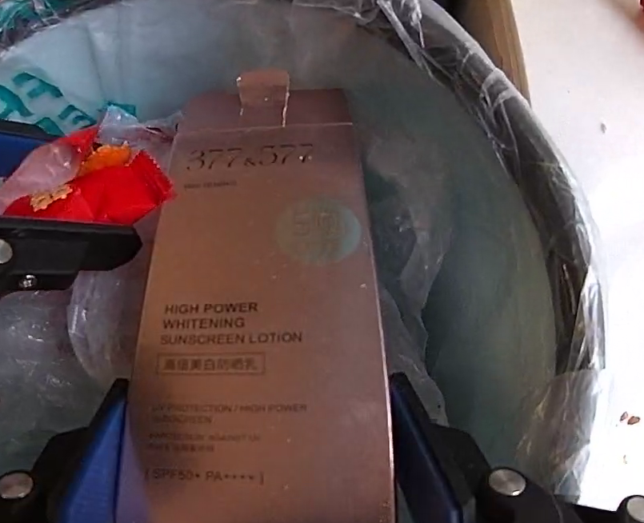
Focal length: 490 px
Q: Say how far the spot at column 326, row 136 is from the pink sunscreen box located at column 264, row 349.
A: 0.073 m.
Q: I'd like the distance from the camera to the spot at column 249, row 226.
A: 0.128 m.
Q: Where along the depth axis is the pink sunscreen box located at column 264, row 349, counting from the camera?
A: 0.107 m.
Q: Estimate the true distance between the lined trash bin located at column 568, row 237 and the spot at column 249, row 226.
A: 0.081 m.
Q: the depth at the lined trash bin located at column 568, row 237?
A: 0.106 m.
